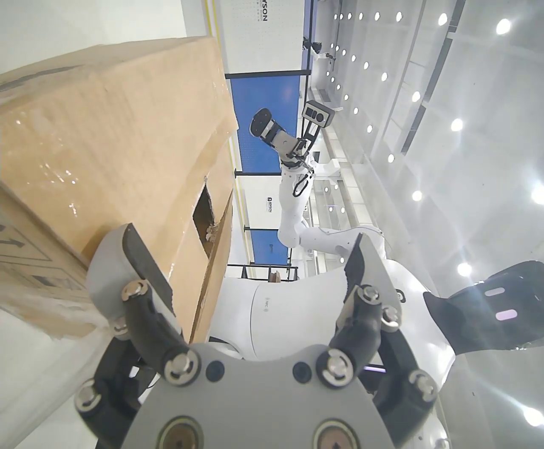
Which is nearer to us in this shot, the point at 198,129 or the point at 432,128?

point at 198,129

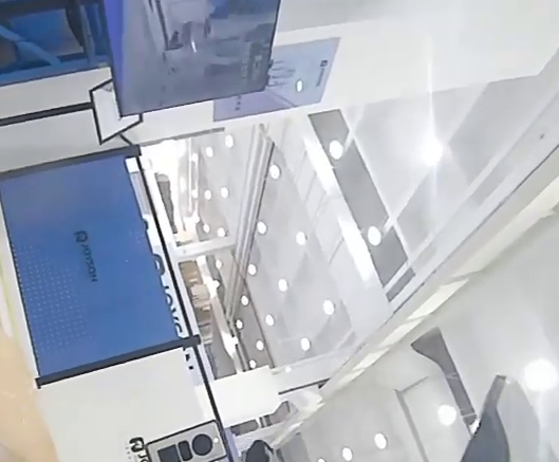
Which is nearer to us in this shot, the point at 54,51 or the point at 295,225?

point at 54,51

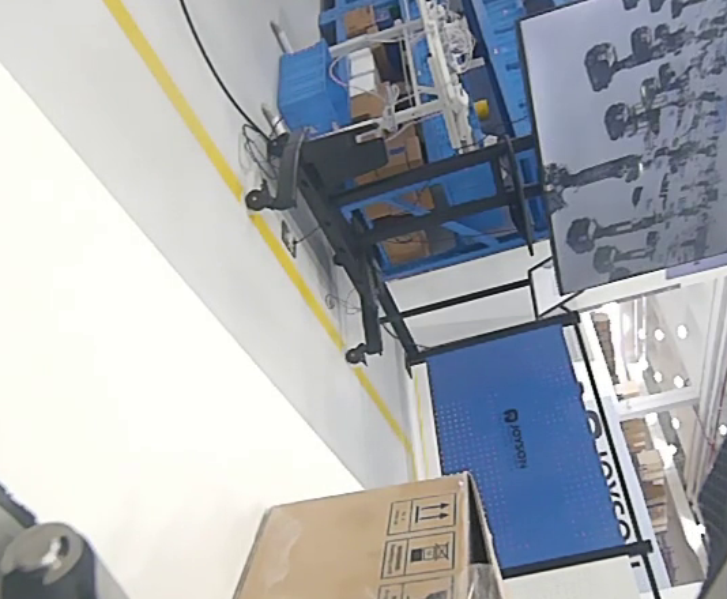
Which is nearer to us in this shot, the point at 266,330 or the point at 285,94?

point at 266,330

